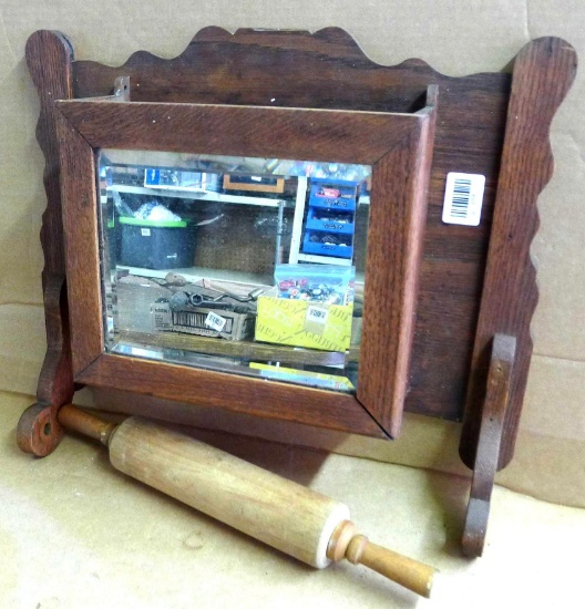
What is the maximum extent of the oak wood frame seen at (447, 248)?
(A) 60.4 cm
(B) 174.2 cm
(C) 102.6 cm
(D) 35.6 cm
A
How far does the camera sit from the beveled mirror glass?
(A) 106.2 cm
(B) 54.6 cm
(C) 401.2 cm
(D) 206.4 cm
A
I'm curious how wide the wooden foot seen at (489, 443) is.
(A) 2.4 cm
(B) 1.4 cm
A
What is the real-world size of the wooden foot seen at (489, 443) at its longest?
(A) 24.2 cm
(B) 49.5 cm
A
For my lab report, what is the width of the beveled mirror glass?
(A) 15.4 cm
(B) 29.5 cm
B
